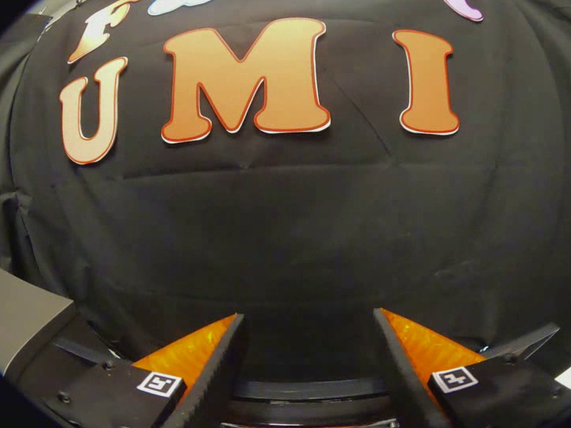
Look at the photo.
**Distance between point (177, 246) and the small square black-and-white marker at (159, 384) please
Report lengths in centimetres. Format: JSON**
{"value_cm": 57.2}

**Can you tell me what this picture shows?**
A gripper with orange-lined fingers faces a wrinkled black sheet with flat, colorful letters on it, including an orange U, M and I.

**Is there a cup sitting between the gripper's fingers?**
No, there isn't one.

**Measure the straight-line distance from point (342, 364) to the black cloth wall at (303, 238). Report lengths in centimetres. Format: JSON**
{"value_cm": 52.2}

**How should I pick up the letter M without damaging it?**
Lift it gently by its edges, since it looks thin and could bend or tear.

